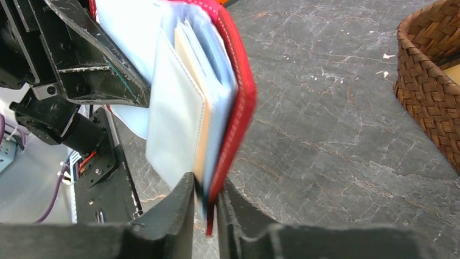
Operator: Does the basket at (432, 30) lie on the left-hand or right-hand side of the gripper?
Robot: right
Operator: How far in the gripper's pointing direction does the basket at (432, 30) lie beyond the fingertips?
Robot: about 13.0 cm
